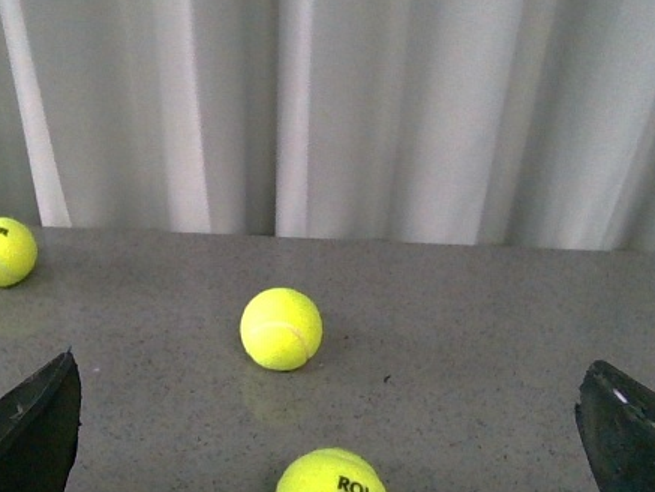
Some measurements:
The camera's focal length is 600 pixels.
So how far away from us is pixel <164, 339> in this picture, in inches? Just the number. 20.8
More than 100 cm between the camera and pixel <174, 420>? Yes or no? no
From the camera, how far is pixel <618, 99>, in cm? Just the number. 63.9
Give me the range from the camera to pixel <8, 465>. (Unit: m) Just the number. 0.074
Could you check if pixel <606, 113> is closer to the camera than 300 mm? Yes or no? no
